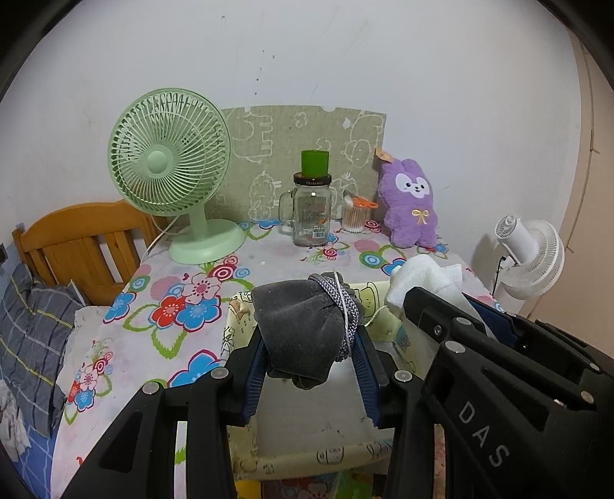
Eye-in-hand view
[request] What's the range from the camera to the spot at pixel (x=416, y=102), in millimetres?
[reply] 433 millimetres
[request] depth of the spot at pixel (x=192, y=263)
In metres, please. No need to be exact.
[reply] 0.42 metres
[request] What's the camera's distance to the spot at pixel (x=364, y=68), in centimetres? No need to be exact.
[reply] 38 centimetres
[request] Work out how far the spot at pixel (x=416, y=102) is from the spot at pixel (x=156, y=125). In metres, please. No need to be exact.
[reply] 0.56 metres
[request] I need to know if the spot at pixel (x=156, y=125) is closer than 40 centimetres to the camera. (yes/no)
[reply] yes
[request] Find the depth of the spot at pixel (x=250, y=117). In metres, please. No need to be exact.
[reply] 0.44 metres
